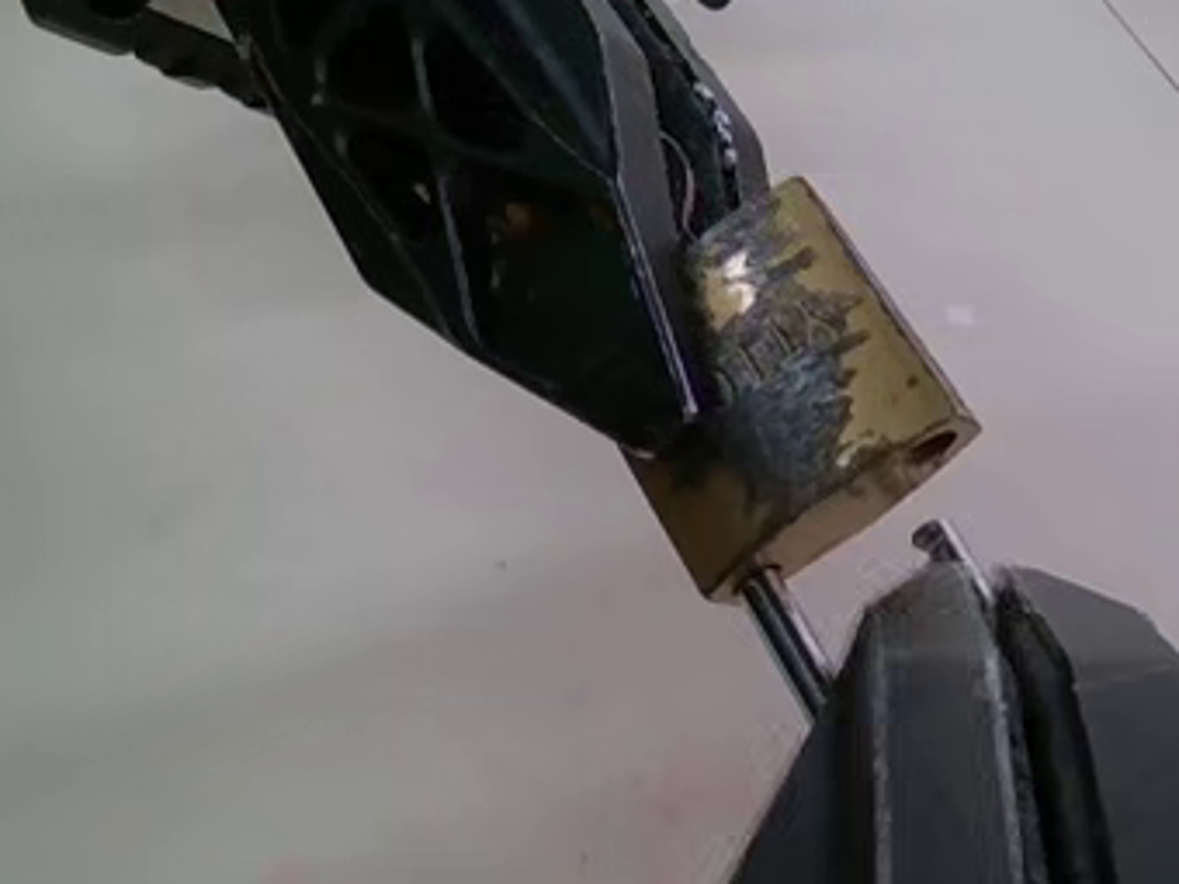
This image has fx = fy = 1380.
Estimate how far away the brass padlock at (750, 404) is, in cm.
10.7
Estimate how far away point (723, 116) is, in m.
0.11
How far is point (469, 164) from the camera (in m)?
0.10
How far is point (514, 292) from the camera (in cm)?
10.4
